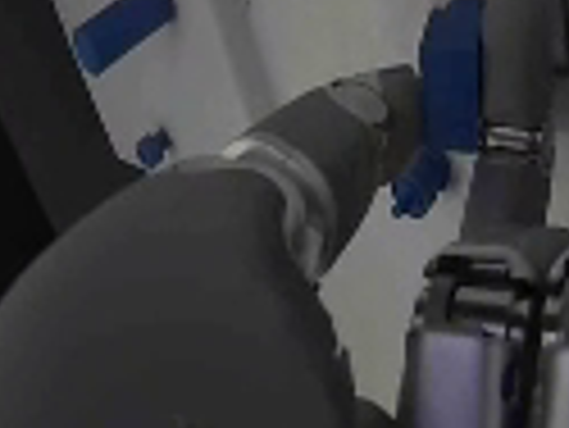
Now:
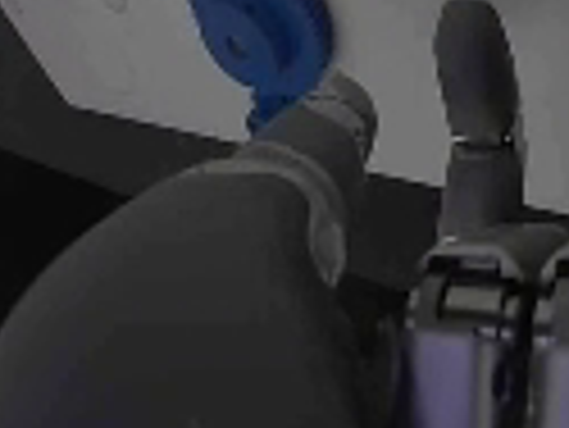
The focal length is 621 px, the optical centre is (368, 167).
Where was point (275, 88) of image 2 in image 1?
out of view
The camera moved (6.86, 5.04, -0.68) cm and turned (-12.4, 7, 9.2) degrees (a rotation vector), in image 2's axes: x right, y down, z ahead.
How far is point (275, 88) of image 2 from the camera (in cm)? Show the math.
Same point in image 1: out of view, so can't triangulate
Depth ≈ 23.7 cm
